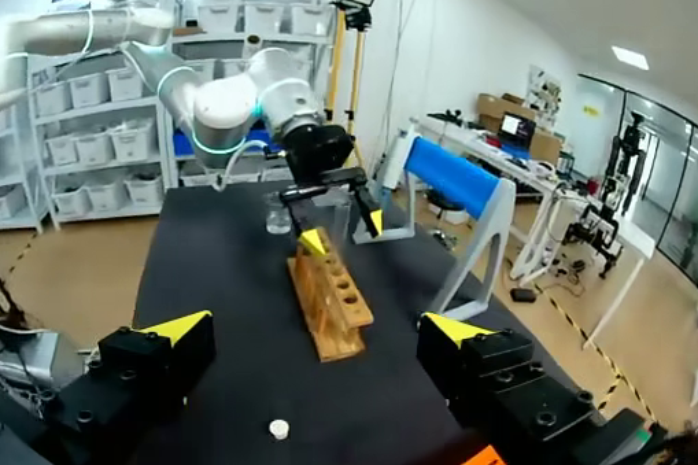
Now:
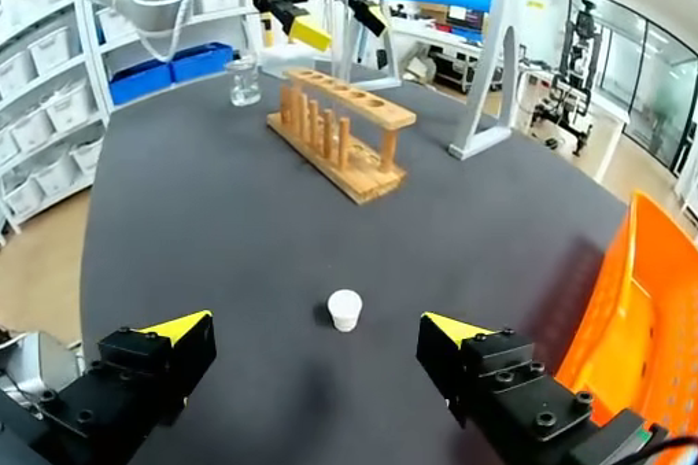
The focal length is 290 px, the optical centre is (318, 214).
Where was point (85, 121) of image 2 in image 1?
[145, 159]
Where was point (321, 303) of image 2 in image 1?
[267, 422]
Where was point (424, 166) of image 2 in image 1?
[384, 343]
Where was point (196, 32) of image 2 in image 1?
hidden
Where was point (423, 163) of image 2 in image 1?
[384, 341]
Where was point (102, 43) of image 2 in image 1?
hidden
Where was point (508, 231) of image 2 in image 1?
[423, 407]
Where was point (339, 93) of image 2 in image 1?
[330, 279]
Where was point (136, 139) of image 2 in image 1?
[182, 236]
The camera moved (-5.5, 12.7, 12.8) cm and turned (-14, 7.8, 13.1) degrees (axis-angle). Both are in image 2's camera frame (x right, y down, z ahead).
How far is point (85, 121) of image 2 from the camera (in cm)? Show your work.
Match in image 1: (145, 159)
Lens distortion: too large to triangulate
Estimated depth ≈ 131.1 cm
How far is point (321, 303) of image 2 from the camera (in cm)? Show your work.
Match in image 1: (267, 422)
Lens distortion: too large to triangulate
Estimated depth ≈ 21.2 cm
